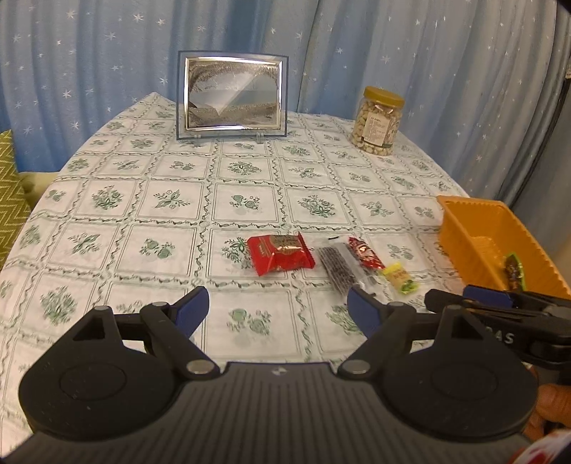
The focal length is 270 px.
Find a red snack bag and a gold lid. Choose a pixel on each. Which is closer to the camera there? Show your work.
Red snack bag: at (272, 252), depth ≈ 26.5 cm
Gold lid: at (381, 95), depth ≈ 48.7 cm
Compare the depths: 26.5 < 48.7
Closer: red snack bag
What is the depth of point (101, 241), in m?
0.269
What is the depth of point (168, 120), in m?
0.544
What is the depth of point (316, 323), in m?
0.241
